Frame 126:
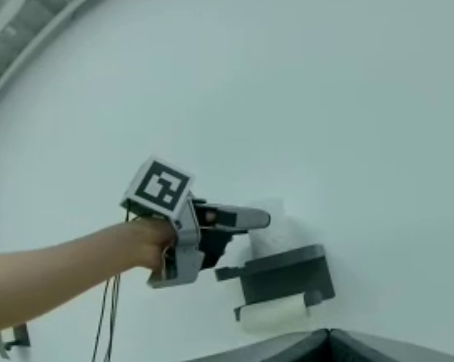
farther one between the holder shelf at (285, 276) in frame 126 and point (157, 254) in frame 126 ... the holder shelf at (285, 276) in frame 126
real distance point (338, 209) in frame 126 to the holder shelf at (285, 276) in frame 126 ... 154 mm
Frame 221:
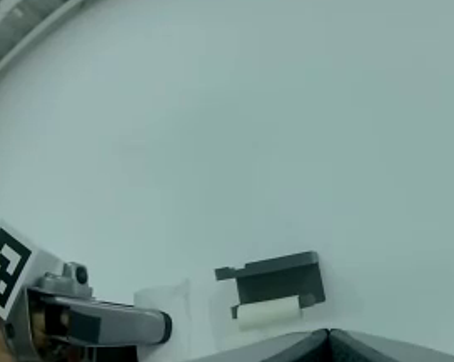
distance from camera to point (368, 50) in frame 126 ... 474 mm
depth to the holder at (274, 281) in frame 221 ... 459 mm
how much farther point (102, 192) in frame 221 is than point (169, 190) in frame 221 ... 98 mm
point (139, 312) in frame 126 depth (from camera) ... 575 mm
